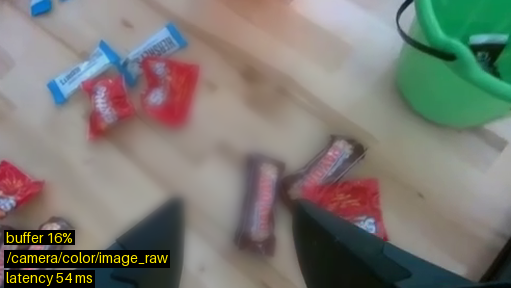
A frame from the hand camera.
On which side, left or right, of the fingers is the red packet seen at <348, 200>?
right
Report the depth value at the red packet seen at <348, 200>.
~33.7 cm
